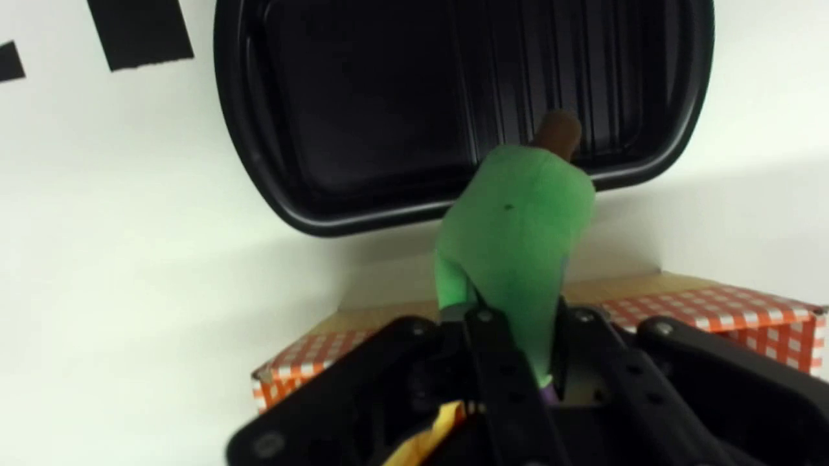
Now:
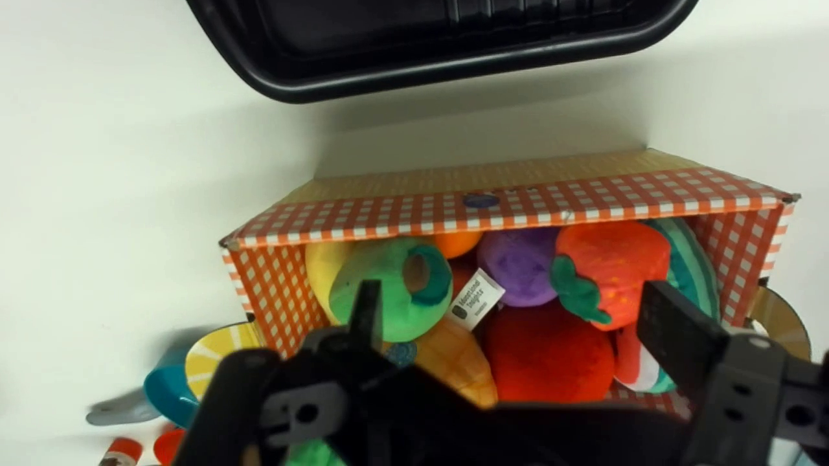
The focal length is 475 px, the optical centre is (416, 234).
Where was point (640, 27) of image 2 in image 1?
[641, 163]
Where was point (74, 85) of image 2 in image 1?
[117, 227]
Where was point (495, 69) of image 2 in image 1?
hidden
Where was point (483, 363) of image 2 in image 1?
out of view
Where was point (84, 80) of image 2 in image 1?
[127, 223]
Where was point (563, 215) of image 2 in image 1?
hidden
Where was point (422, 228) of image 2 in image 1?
hidden
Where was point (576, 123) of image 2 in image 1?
[592, 250]
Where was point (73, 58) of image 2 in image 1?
[121, 203]
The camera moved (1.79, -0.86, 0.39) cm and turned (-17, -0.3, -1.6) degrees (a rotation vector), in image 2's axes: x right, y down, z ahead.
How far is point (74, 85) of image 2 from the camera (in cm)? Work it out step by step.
Match in image 1: (117, 227)
Lens distortion: small
With the camera's turn undone = (117, 227) rotated by (17, 0.3, 1.6) degrees = (107, 72)
Parallax in x = 107 − 74 = 33 px
Pixels from centre = 107 − 416 = -309 px
Depth = (focal length × move right − pixels from centre × move ahead) / parallax = (475 × 1.79 − (-309) × 0.39) / 33 = (850.25 − (-120.51)) / 33 = 970.76 / 33 = 29.4 cm
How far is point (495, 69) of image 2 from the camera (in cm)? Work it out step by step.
Match in image 1: hidden, so can't triangulate
Depth by eye ≈ 26.4 cm
